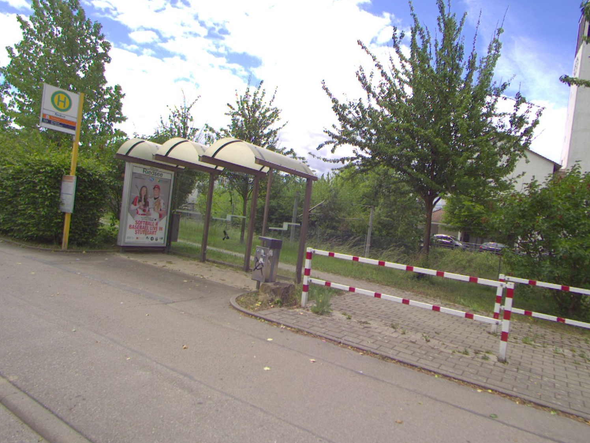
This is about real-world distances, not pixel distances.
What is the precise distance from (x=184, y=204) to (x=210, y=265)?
3.27 metres

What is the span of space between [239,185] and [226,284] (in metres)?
9.93

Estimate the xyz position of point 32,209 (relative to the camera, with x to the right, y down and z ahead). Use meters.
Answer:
(-6.05, -0.26, 9.39)

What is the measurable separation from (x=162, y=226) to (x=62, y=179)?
252 cm

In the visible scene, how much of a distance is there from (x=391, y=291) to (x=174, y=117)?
17.4 m

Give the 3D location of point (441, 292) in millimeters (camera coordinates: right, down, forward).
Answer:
(3683, 1719, 9554)

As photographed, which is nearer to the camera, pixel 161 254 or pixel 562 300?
pixel 562 300

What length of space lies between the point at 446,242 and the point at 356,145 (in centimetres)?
3022

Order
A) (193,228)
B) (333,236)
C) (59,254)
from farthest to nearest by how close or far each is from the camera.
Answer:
(333,236) > (193,228) > (59,254)

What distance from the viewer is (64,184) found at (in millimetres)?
9482

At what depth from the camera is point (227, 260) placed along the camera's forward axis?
10360 millimetres

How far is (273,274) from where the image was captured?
6556 mm

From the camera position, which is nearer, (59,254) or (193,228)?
(59,254)

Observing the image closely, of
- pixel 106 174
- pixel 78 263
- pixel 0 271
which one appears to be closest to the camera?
pixel 0 271

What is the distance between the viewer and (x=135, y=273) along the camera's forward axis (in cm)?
761

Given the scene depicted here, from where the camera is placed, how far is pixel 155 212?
34.8 ft

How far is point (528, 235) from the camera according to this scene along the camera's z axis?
8223 mm

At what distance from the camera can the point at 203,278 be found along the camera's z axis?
7.76 meters

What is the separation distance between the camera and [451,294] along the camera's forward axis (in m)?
9.46

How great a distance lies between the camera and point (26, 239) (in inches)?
391

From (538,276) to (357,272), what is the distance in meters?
5.05

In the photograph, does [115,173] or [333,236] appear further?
[333,236]

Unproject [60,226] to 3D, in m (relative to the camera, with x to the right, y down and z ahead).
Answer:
(-5.58, 0.11, 9.63)
